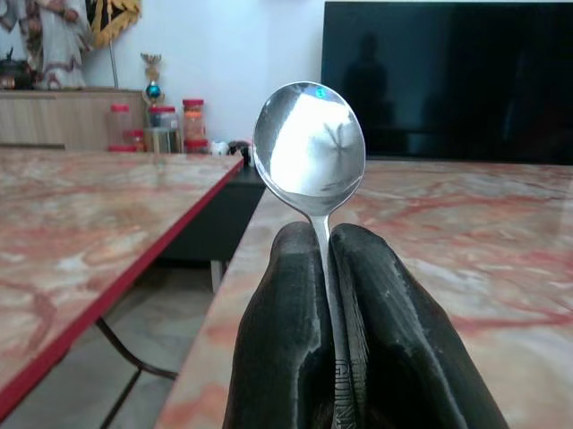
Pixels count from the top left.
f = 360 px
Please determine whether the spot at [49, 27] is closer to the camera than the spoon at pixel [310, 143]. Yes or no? No
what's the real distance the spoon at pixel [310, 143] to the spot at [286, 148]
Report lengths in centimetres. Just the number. 0.9
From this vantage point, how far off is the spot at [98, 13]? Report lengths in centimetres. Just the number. 158.5
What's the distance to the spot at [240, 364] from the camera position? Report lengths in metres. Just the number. 0.060
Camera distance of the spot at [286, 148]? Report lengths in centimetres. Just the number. 12.4
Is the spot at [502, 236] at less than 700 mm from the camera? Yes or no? Yes
